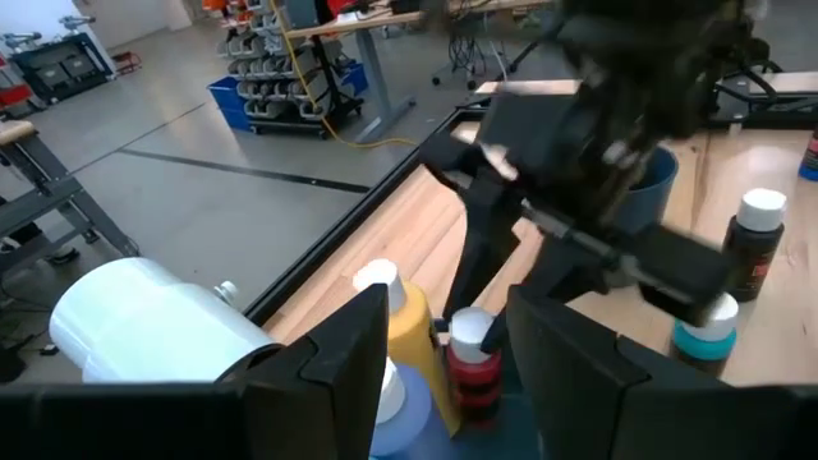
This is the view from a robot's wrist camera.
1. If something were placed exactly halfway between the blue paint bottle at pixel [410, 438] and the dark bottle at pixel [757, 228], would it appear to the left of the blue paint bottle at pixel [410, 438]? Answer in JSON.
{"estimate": "no"}
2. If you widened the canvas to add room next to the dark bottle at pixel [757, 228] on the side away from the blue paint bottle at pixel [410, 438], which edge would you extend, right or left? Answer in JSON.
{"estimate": "right"}
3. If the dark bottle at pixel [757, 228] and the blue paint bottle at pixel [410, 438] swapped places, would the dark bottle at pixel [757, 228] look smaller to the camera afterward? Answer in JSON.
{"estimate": "no"}
